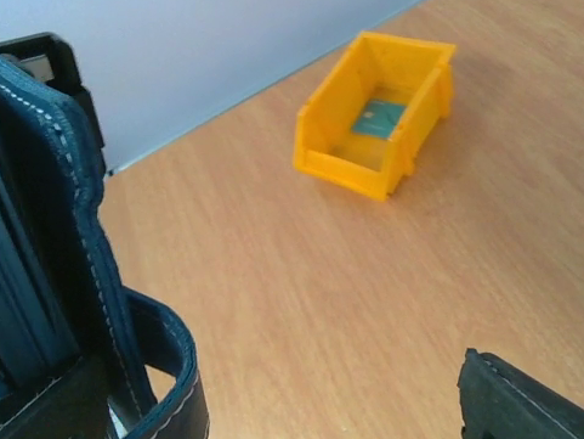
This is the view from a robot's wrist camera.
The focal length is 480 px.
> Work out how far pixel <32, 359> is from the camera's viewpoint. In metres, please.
Roughly 0.076 meters from the viewpoint.
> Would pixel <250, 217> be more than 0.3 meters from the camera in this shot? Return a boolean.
true
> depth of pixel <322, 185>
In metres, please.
I'd say 0.558 meters.
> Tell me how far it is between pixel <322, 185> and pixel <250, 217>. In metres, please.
approx 0.092 meters
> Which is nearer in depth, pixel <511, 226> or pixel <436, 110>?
pixel <511, 226>
